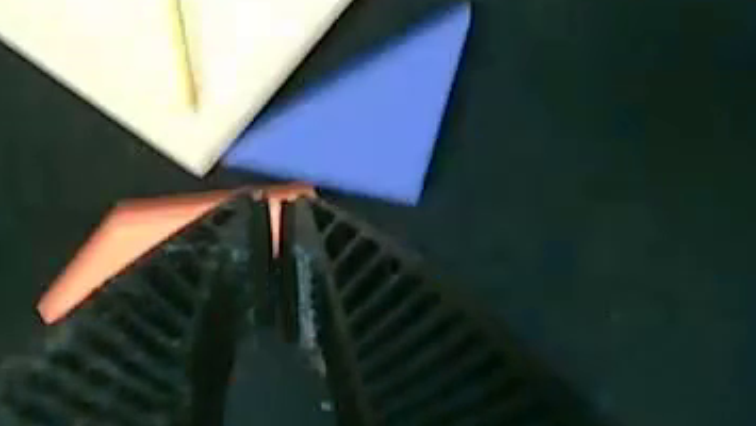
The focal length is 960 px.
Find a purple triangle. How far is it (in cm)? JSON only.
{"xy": [360, 135], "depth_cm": 22.6}
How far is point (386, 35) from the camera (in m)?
0.222
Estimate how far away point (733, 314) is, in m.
0.248
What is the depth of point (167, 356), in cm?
9.8
